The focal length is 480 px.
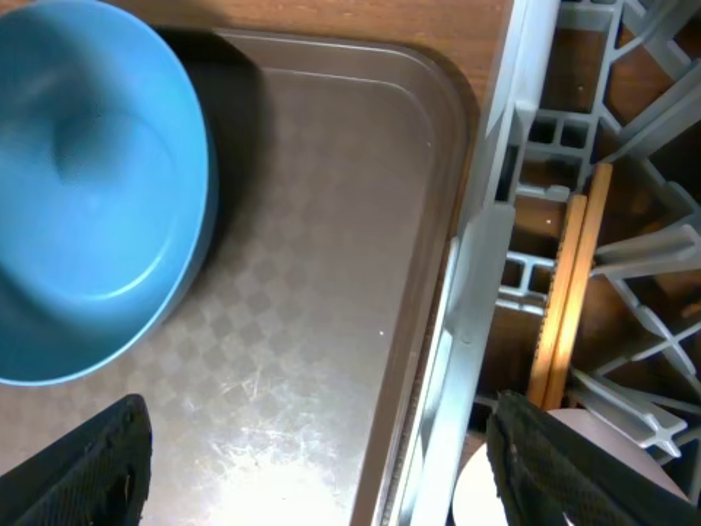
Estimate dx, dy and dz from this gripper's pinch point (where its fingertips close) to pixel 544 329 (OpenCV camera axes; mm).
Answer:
(90, -6, 113)

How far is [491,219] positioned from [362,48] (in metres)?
0.147

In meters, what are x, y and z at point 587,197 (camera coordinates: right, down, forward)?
(0.101, -0.028, 0.211)

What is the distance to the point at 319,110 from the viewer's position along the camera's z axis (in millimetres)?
257

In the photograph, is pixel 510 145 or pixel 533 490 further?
pixel 510 145

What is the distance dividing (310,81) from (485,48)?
0.302 feet

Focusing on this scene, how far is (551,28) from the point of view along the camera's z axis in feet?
0.478

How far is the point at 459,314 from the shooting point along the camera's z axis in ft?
0.469

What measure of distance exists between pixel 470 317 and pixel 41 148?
0.285 metres

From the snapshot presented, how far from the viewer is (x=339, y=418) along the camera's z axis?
0.794ft

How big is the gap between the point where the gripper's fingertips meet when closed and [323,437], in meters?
0.158

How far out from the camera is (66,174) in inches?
11.10

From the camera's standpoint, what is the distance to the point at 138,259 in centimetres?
26.8

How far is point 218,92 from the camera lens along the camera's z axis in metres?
0.269

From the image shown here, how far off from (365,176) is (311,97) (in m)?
0.055

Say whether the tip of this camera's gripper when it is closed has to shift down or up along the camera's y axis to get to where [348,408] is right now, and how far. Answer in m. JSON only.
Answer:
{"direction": "down", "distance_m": 0.039}

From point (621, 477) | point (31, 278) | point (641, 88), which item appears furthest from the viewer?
point (31, 278)

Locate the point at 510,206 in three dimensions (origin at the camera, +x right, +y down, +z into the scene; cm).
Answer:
(4.6, -1.6, 14.3)

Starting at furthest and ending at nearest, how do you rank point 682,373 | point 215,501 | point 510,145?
point 215,501 → point 682,373 → point 510,145

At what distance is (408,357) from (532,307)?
6.1 cm

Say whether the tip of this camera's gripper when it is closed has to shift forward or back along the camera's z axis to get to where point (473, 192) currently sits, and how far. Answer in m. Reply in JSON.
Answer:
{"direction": "forward", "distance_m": 0.090}

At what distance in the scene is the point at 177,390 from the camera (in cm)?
25.9

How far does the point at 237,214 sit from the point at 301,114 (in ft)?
0.214

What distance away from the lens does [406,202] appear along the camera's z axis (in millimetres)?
244

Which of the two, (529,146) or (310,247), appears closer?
(529,146)

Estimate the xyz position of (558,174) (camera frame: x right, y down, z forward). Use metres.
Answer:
(0.096, -0.041, 0.228)
